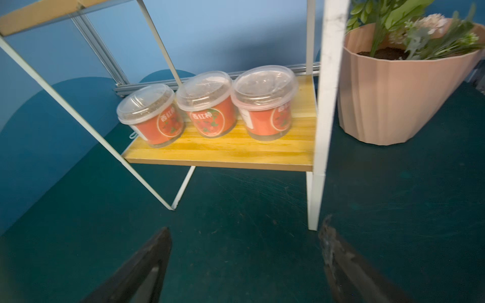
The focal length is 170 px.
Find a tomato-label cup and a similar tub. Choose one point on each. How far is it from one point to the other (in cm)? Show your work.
Tomato-label cup: pixel (147, 109), depth ≈ 23.1 cm
Similar tub: pixel (204, 94), depth ≈ 22.3 cm
Difference across the image ≈ 8.2 cm
Depth difference = 23.1 - 22.3 = 0.8 cm
Distance = √(difference across the image² + depth difference²) = √(8.2² + 0.8²) = 8.2 cm
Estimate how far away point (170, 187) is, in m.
0.43
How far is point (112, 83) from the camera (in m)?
0.71
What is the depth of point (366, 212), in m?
0.30
